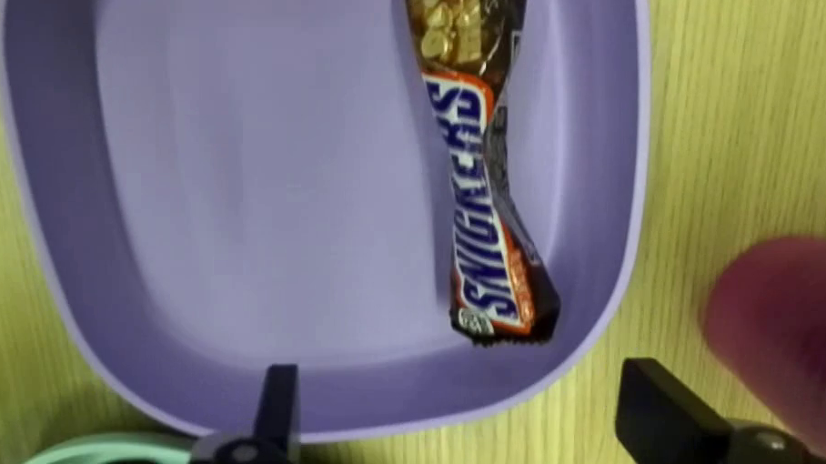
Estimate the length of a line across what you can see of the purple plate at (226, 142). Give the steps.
Actual span ≈ 18.5 cm
Edge pixels: (29, 219), (639, 219)
Span in the image = 639 - 29 = 610 px
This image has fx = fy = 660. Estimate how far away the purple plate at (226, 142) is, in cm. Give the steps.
Depth = focal length * actual span / span in the image = 660 * 18.5 / 610 = 20.0 cm
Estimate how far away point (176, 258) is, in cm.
23.4
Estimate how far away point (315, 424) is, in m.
0.232
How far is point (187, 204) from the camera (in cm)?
22.7
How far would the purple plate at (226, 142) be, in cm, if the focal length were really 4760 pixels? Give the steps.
Depth = focal length * actual span / span in the image = 4760 * 18.5 / 610 = 144.4 cm
